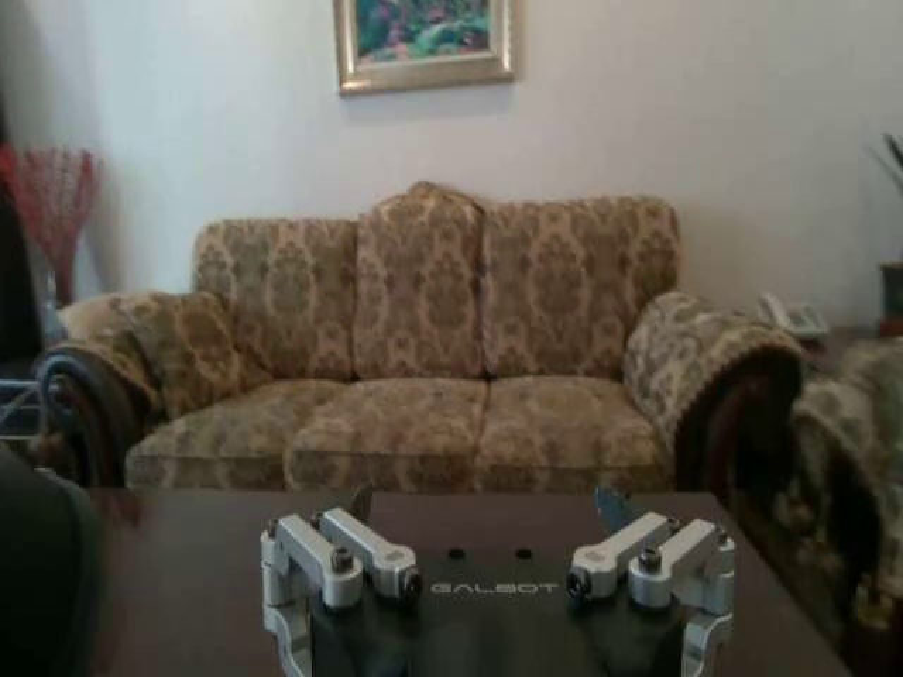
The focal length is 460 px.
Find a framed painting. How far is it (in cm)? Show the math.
Pixel: (397, 43)
Edges: (337, 47), (512, 47)
Size in the image = 512 - 337 = 175 px
Physical size ~ 78.7 cm
Distance from the camera = focal length * physical size / size in the image = 460 * 78.7 / 175 = 206.9 cm
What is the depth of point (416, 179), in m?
2.118
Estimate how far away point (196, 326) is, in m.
1.676
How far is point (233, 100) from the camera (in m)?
2.183
